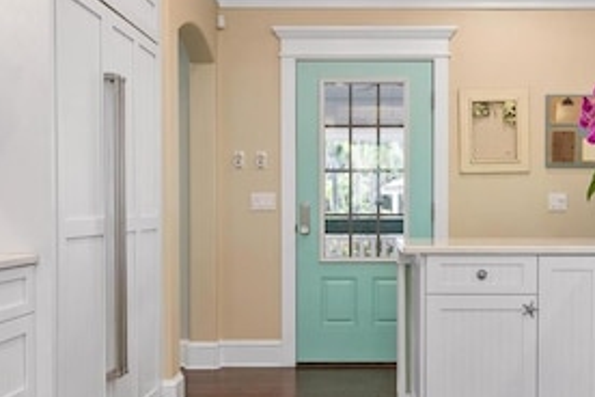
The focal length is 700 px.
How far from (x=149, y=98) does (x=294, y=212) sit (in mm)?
1662

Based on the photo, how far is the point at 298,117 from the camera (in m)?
4.88

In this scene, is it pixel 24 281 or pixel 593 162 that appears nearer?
pixel 24 281

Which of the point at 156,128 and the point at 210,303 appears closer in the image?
the point at 156,128

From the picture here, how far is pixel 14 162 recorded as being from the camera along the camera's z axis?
2425mm

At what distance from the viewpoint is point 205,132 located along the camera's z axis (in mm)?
4835

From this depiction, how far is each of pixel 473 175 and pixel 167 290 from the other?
231 centimetres

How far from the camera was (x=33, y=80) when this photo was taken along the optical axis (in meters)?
2.43

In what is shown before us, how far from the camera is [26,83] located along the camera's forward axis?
7.97 feet

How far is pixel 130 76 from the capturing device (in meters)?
3.18

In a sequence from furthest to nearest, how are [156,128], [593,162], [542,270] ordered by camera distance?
1. [593,162]
2. [156,128]
3. [542,270]

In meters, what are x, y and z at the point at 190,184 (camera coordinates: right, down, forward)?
(-0.71, -0.09, 4.83)

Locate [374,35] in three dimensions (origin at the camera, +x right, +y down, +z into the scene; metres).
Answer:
(0.54, -1.12, 4.81)

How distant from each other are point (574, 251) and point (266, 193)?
8.26ft

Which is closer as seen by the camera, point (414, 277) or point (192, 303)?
point (414, 277)

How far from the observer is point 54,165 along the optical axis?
2448 mm

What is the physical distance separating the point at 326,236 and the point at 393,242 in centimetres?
47

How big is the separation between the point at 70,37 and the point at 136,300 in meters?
1.22

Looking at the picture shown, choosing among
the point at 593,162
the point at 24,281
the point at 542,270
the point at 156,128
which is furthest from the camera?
the point at 593,162

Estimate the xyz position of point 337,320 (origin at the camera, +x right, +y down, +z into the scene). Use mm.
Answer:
(290, 856, 4854)

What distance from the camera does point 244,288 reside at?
4.88 meters

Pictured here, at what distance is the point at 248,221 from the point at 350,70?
127 centimetres

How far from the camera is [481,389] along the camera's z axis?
281 cm
